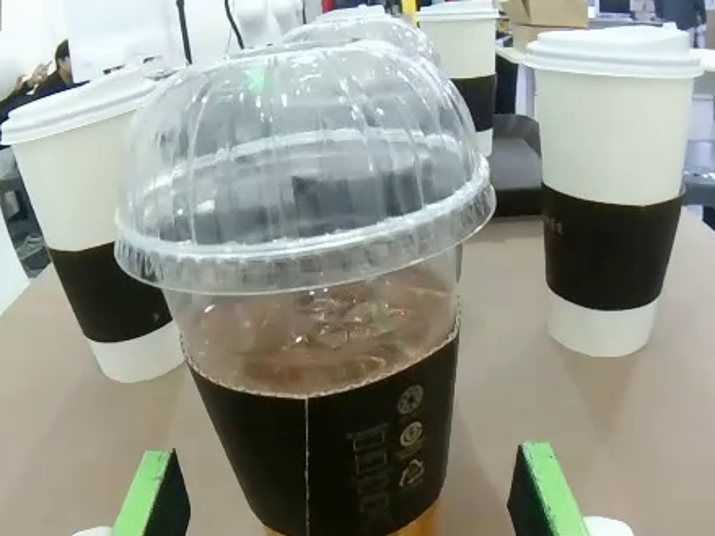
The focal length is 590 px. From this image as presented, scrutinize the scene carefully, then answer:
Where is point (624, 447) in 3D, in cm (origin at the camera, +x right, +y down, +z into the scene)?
(12.0, 7.9, 23.7)

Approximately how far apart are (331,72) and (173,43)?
2545 mm

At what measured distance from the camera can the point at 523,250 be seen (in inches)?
17.02

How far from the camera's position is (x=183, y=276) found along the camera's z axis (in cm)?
10.7

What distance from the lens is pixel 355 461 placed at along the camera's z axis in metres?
0.135

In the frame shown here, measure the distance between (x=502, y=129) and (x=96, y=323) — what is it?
0.566 meters

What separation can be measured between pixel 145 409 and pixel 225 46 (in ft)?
8.438

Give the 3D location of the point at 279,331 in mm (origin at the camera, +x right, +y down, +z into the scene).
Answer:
(-15, 12, 113)

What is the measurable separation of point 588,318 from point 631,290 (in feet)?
0.092

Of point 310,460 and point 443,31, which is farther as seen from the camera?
point 443,31

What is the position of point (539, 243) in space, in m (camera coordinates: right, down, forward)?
(0.139, -0.019, 0.437)

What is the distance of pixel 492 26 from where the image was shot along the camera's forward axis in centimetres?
56.6

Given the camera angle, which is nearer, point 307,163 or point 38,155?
point 307,163

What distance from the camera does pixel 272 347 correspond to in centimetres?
11.6

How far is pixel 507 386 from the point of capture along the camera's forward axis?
0.288m

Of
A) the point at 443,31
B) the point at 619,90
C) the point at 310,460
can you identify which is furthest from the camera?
the point at 443,31

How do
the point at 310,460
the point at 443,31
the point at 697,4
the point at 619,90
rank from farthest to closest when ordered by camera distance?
the point at 697,4 > the point at 443,31 > the point at 619,90 > the point at 310,460

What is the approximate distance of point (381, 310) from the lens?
0.118 meters

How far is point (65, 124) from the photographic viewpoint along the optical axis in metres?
0.245

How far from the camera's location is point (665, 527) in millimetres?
194

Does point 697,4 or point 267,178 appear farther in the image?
point 697,4

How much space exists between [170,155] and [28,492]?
0.223 metres

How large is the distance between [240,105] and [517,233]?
14.89 inches
